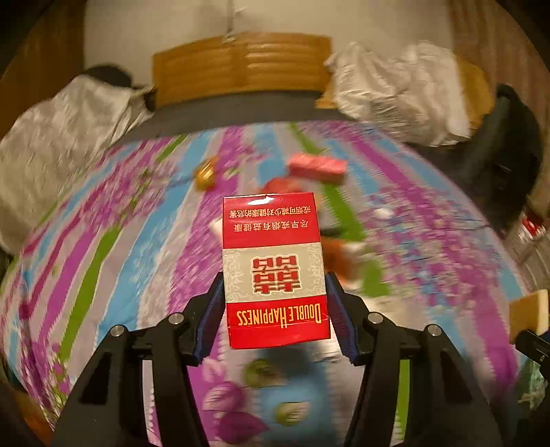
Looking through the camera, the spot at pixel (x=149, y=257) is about 297 millimeters away.
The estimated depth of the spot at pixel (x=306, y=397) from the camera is 161 millimeters.
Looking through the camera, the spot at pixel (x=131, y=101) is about 983 millimeters away.
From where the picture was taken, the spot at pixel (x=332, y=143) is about 648 millimeters away.
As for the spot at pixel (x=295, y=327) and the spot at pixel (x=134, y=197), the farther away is the spot at pixel (x=134, y=197).
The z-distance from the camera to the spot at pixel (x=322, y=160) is 471 millimeters.
